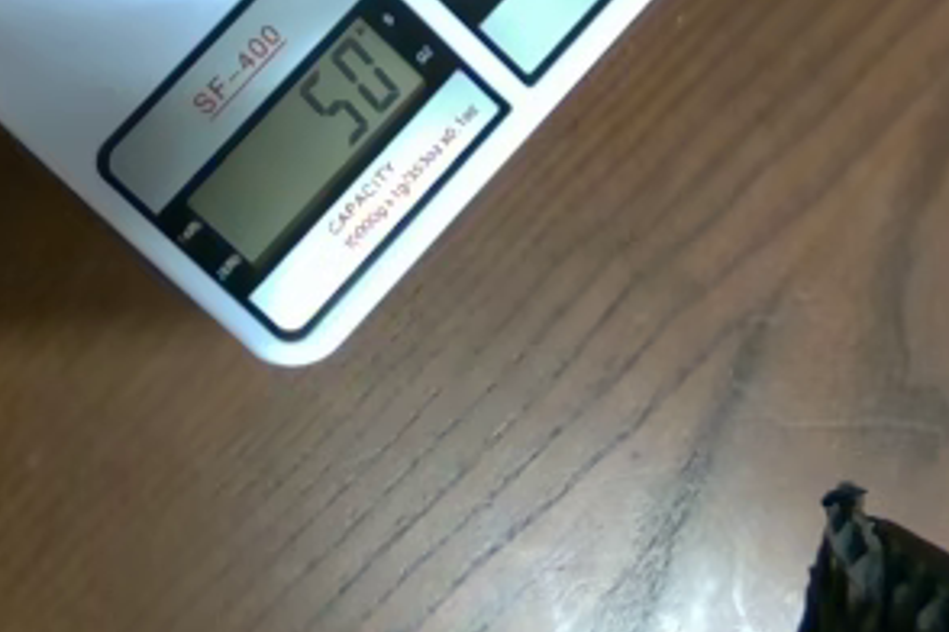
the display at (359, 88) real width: 18mm
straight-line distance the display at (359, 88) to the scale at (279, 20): 21mm
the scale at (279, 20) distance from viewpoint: 212mm
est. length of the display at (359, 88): 51mm
